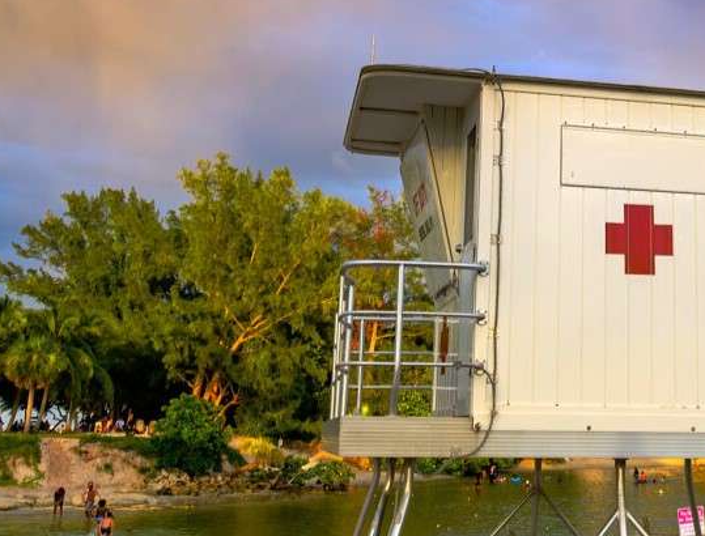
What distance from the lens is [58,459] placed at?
53.6m

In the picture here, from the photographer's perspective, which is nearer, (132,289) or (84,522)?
(84,522)

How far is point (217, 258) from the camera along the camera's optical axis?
67345 mm

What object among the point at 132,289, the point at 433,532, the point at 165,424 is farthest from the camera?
the point at 132,289

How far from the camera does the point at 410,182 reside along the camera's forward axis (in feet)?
40.4

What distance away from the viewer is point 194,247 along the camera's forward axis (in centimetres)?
6737

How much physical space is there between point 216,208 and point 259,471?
1834 cm

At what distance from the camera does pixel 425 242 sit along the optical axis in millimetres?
11833

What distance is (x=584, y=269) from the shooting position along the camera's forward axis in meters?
10.0

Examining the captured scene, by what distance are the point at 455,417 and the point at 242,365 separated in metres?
57.6

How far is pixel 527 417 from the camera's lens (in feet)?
31.7

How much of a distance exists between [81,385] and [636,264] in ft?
199

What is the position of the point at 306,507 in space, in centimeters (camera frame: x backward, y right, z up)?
(-5124, -236, -1222)

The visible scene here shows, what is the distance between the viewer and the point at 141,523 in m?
44.4

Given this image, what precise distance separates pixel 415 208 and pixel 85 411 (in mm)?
73020

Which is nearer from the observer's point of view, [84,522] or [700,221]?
[700,221]

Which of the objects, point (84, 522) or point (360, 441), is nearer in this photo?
point (360, 441)

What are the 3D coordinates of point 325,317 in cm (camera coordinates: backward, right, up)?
(-6795, -191, -334)

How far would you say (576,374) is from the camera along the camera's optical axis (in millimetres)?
9877

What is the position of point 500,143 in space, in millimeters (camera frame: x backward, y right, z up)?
(-10007, 1524, 1289)

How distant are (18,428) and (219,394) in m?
13.5

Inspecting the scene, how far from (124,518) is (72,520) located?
251 cm

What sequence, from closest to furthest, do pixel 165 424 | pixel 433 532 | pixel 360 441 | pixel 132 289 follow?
pixel 360 441
pixel 433 532
pixel 165 424
pixel 132 289
